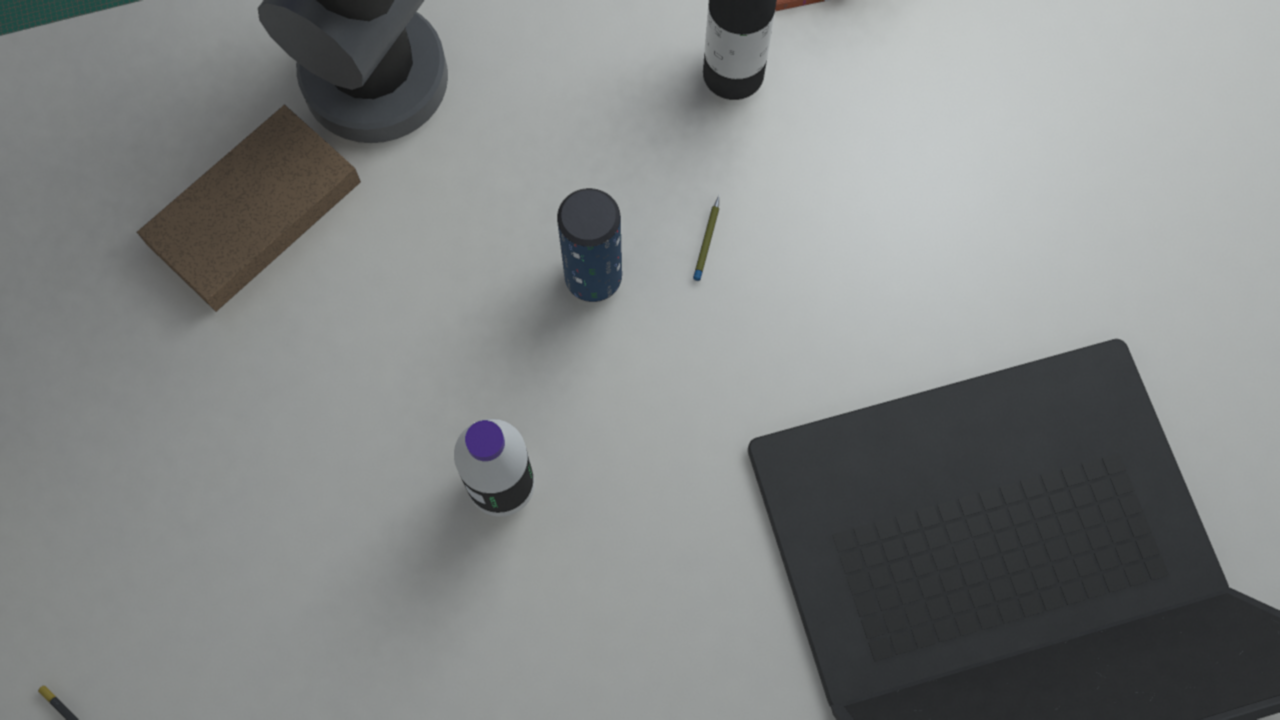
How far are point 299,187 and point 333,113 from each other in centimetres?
7.9

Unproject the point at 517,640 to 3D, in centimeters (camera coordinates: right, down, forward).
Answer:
(-10.3, 23.6, 118.0)

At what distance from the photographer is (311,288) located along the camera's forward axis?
1284mm

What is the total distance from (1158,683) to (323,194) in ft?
2.67

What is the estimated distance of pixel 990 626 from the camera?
1.17 m

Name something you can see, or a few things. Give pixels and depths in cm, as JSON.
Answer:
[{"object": "box", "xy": [249, 207], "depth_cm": 127.7}, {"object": "bottle", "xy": [494, 467], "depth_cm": 110.5}]

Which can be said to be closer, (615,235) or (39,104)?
(615,235)

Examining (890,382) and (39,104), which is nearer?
(890,382)

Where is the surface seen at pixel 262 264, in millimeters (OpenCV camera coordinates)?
(-345, -87, 1281)

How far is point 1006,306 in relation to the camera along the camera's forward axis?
1.28 m

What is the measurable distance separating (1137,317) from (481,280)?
23.58 inches

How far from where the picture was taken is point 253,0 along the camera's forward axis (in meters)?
1.38

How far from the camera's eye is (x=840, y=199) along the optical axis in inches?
51.74

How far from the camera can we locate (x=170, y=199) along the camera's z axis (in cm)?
131.3

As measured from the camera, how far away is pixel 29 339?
4.158 ft

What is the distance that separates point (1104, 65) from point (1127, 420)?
1.194 ft

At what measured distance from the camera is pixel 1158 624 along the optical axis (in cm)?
114.4

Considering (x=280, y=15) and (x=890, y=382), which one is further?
(x=890, y=382)
